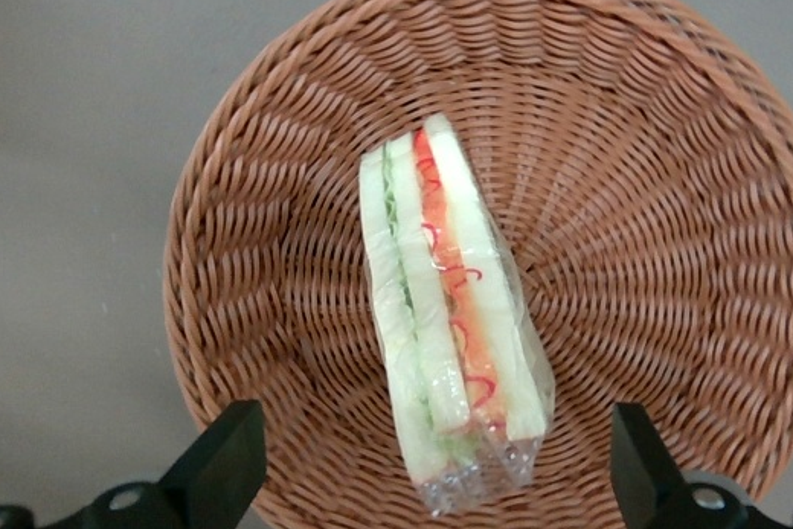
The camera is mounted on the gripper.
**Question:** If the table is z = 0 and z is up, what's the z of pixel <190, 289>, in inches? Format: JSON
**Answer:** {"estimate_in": 2}

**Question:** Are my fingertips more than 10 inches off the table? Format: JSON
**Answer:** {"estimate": false}

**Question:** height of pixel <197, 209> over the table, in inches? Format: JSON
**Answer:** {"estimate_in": 2}

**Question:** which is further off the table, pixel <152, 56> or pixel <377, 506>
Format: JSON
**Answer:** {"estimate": "pixel <377, 506>"}

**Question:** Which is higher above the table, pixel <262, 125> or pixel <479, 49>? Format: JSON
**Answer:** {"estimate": "pixel <262, 125>"}

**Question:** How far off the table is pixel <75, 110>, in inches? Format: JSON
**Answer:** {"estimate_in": 0}

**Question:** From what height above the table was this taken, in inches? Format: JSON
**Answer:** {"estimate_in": 12}

